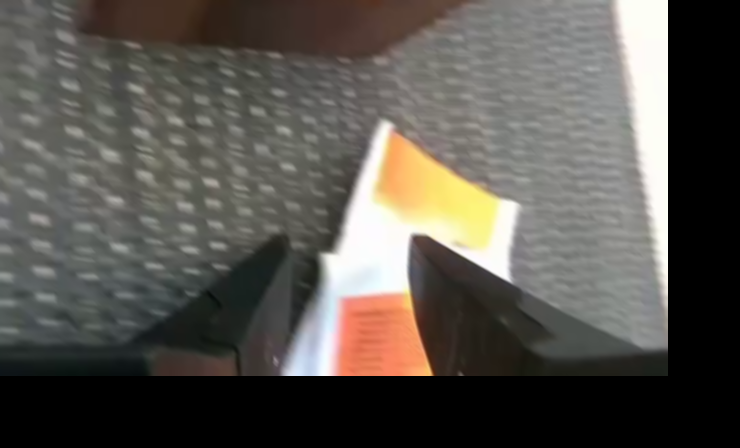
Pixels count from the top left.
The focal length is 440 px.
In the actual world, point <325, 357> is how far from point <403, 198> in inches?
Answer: 2 inches.
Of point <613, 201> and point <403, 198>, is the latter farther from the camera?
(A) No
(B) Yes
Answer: (A) No
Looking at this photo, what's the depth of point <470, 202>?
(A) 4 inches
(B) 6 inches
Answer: (B) 6 inches
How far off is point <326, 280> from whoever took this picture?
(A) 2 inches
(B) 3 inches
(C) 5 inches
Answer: (C) 5 inches
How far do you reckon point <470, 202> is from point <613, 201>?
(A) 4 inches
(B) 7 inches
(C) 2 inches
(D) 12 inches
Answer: (A) 4 inches
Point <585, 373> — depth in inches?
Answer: 2 inches.
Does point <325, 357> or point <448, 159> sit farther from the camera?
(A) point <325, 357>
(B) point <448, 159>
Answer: (B) point <448, 159>
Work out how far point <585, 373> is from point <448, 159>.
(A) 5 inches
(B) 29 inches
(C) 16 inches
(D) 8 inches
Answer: (A) 5 inches
